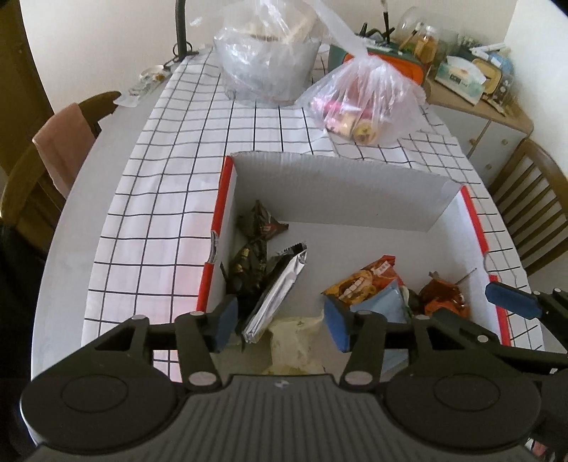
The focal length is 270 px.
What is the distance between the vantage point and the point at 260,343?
0.826 ft

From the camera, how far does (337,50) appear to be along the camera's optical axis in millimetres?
391

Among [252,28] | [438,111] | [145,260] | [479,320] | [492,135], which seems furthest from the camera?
[492,135]

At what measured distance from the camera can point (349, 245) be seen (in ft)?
1.06

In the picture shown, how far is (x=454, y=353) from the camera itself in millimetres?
61

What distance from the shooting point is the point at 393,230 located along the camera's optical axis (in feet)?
1.11

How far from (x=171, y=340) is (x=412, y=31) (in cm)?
89.8

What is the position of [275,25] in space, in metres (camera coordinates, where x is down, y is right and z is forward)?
(-0.383, -0.011, 0.370)

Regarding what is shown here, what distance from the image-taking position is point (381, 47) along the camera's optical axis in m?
0.39

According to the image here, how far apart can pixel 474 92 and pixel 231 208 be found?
812 millimetres

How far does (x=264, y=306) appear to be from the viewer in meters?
0.23

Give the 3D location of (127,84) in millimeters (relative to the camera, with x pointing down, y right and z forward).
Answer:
(-518, -522, 681)

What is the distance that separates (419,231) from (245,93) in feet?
1.32

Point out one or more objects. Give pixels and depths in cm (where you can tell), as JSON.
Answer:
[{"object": "dark pyramid-shaped packet", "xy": [261, 227], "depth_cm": 28.5}, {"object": "pale packet", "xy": [295, 341], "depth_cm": 22.3}, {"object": "silver packet", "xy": [275, 297], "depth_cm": 24.1}, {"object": "crumpled black packet", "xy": [249, 267], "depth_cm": 25.3}, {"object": "crinkled copper wrapper", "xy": [444, 302]}, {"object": "orange packet", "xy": [366, 281], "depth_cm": 26.1}]

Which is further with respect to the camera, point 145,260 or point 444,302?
point 145,260

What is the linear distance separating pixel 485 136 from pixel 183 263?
0.94 m

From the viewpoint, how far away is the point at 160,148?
0.40 m

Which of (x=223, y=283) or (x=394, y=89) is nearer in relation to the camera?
(x=223, y=283)
